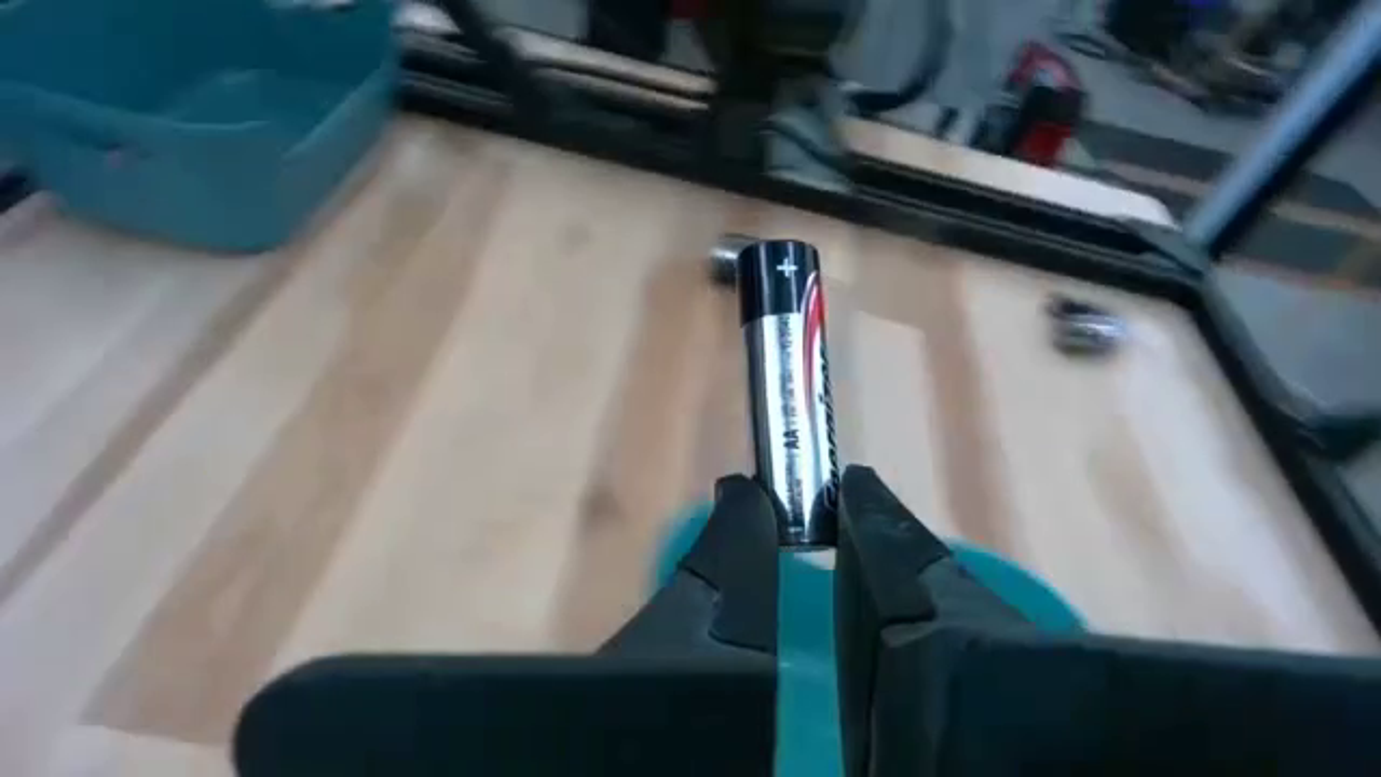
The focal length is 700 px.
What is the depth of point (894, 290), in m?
0.469
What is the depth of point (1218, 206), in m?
2.141
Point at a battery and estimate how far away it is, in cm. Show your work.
Position in the image: (780, 262)
Edges: (750, 398), (830, 390)
Size in pixels = sqrt((830 - 750)^2 + (398 - 390)^2) = 80 px
Physical size ≈ 1.3 cm
Distance = focal length * physical size / size in pixels = 700 * 1.3 / 80 = 11.4 cm
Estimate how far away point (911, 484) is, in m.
0.355
